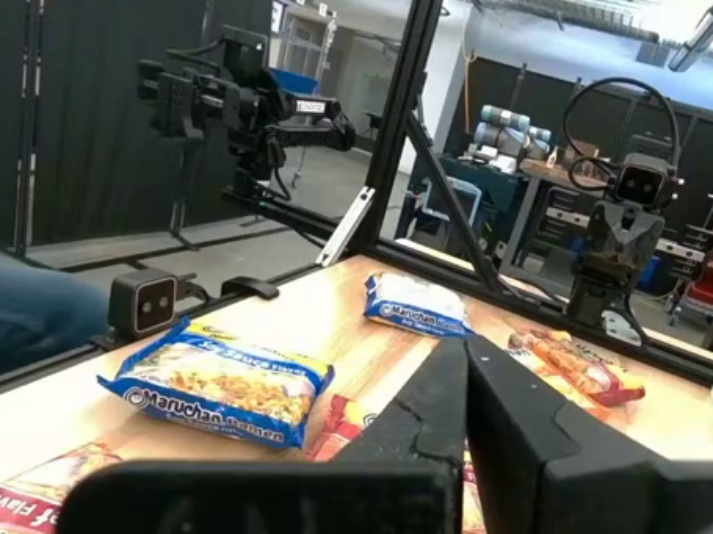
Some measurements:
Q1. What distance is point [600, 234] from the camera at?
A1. 20.7 in

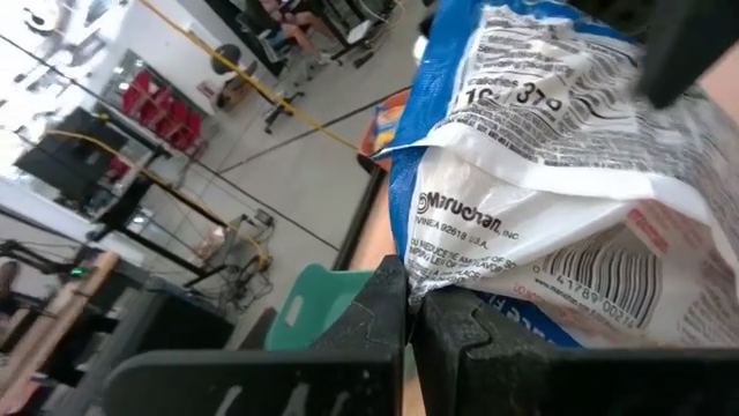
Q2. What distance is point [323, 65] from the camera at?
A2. 196.2 in

